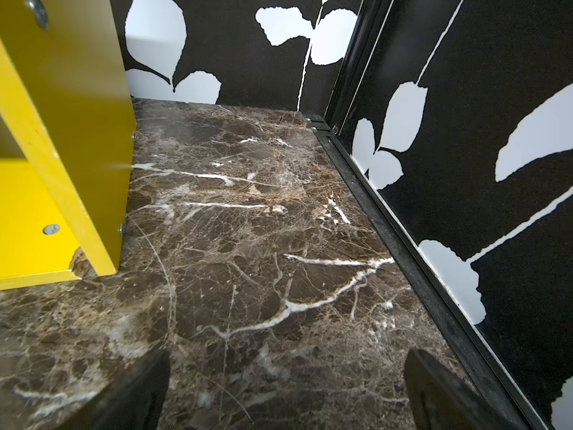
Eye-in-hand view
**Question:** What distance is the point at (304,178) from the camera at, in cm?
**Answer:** 30.8 cm.

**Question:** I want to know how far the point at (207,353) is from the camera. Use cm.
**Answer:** 15.8 cm.

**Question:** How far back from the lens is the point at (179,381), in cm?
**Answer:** 14.4 cm.

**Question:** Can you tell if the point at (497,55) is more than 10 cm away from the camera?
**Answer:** Yes.

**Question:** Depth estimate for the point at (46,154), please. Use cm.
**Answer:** 10.6 cm.

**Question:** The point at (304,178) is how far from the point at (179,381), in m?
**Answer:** 0.232 m.

